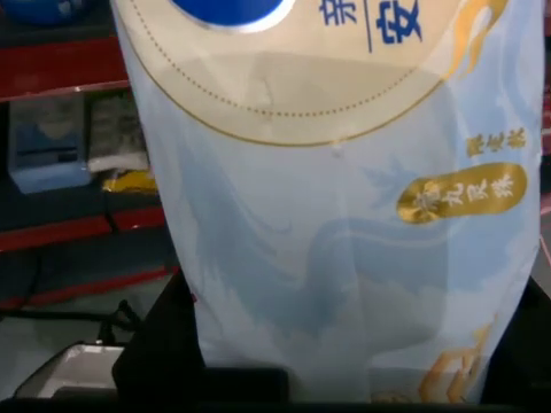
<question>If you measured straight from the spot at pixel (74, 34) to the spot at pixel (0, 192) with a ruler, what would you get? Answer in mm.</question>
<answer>538mm</answer>
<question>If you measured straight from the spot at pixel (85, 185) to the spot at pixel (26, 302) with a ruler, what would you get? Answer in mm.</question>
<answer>574mm</answer>
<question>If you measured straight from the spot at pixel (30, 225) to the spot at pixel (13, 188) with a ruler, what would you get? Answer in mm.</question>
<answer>74mm</answer>
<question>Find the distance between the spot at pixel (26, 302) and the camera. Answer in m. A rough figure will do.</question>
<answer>1.08m</answer>
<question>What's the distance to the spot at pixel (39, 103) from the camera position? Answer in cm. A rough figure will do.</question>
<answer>71cm</answer>
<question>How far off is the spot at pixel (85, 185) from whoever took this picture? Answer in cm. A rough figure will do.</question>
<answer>72cm</answer>
